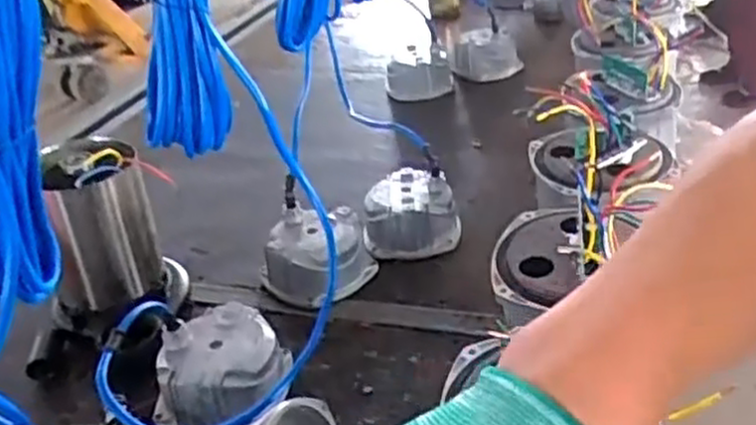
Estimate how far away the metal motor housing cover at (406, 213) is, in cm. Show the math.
Edge pixels: (363, 218), (460, 218)
Physical size ~ 13.2 cm
Size in pixels = 460 - 363 = 97 px
Focal length ~ 770 px
Distance from the camera = focal length * physical size / size in pixels = 770 * 13.2 / 97 = 104.8 cm
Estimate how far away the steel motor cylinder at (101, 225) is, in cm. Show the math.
Edge pixels: (90, 136), (112, 307)
Physical size ~ 20.1 cm
Size in pixels = sqrt((112 - 90)**2 + (307 - 136)**2) = 172 px
Distance from the camera = focal length * physical size / size in pixels = 770 * 20.1 / 172 = 90.0 cm
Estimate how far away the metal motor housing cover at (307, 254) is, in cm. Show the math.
Edge pixels: (261, 267), (378, 267)
Physical size ~ 14.8 cm
Size in pixels = 378 - 261 = 117 px
Distance from the camera = focal length * physical size / size in pixels = 770 * 14.8 / 117 = 97.4 cm
